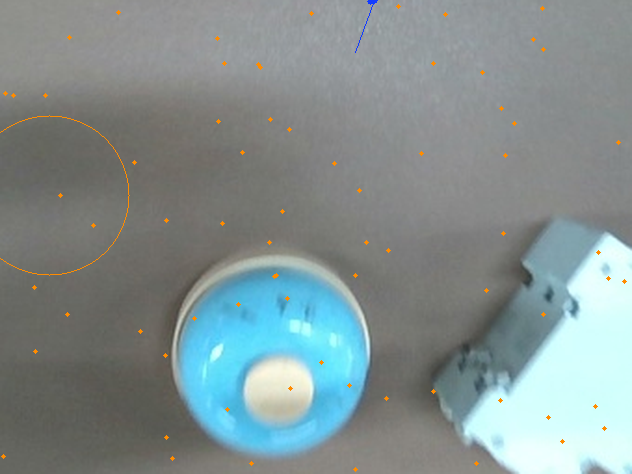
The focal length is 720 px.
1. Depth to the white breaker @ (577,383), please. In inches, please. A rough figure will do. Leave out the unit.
9
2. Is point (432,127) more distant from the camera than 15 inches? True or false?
False.
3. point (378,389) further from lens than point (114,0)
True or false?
True.
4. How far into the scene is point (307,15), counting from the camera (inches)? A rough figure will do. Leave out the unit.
9
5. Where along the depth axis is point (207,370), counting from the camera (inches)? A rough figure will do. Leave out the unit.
8
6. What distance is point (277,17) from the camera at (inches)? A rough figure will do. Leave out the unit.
9
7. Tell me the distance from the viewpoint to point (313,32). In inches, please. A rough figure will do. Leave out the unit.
9
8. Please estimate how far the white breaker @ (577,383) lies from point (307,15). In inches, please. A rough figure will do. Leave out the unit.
5
